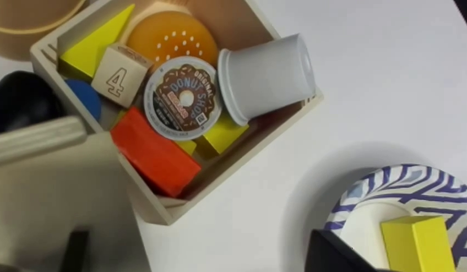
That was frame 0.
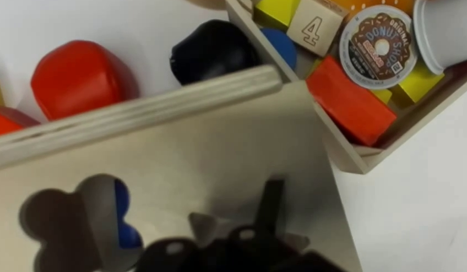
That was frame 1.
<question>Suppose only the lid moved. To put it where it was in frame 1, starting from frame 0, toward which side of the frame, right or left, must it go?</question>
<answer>right</answer>
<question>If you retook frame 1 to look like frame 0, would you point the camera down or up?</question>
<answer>up</answer>
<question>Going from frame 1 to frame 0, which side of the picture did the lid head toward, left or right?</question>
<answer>left</answer>
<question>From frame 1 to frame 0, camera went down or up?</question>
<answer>up</answer>
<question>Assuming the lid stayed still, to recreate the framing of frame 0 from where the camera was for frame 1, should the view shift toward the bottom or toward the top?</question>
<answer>toward the top</answer>
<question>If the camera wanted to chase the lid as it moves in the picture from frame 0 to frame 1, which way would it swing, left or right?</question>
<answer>right</answer>
